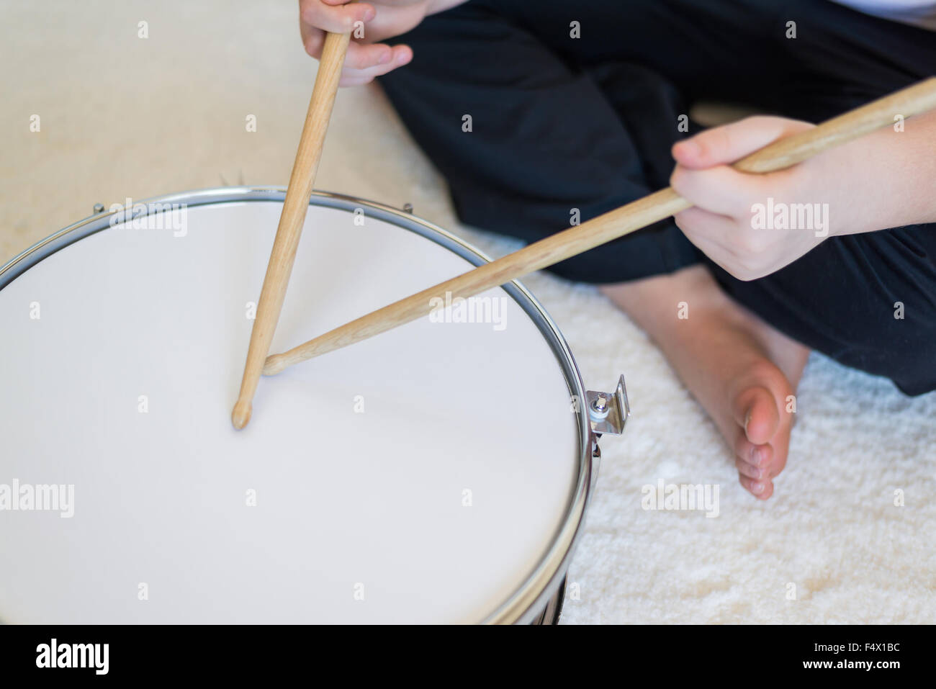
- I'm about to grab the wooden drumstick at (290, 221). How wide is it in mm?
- 12mm.
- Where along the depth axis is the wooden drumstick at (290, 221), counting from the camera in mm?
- 614mm.
